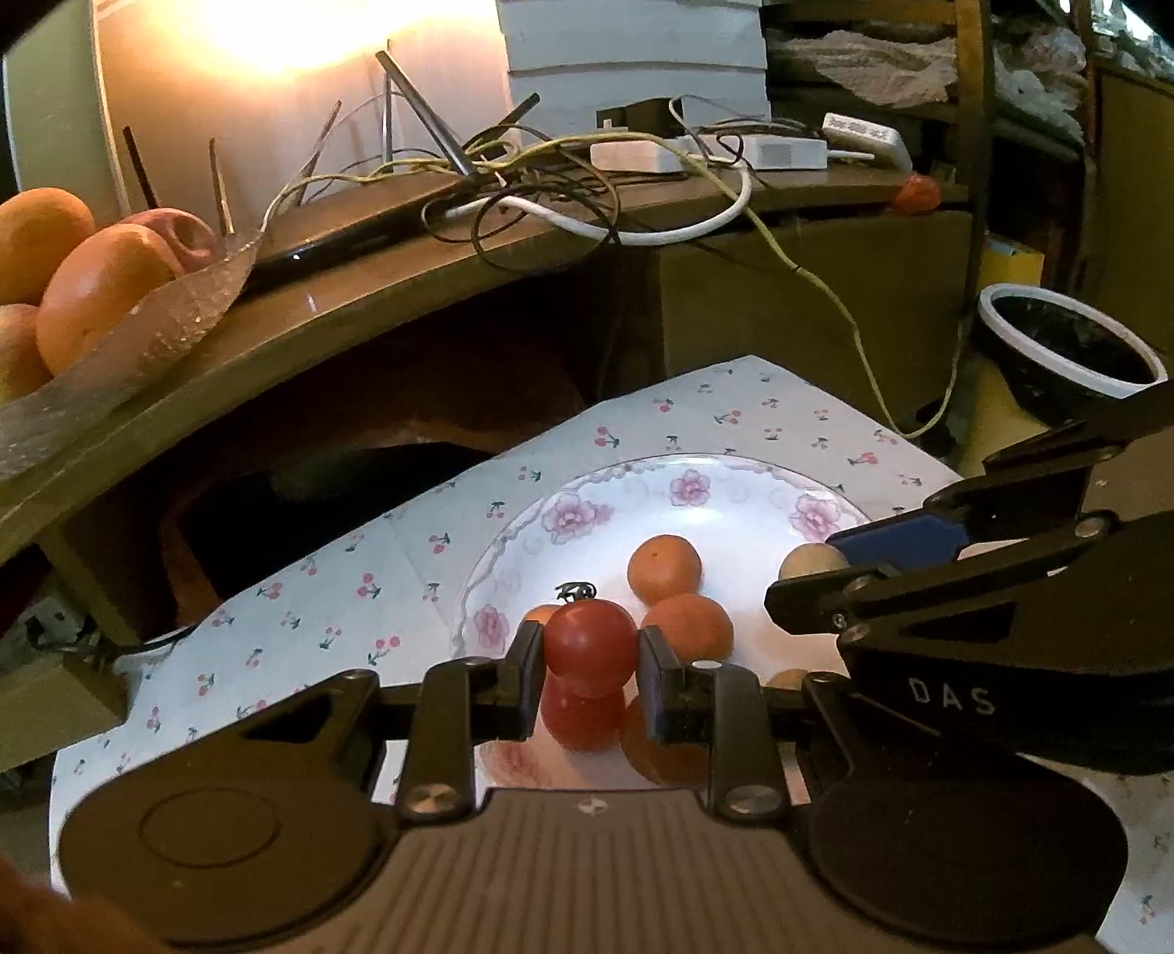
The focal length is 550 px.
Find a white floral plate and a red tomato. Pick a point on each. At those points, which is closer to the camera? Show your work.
White floral plate: pixel (743, 511), depth ≈ 25.0 cm
Red tomato: pixel (588, 641), depth ≈ 14.1 cm
Compare the depths: 14.1 < 25.0
Answer: red tomato
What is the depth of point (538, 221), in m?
0.280
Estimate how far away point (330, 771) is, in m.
0.062
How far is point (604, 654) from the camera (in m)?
0.141
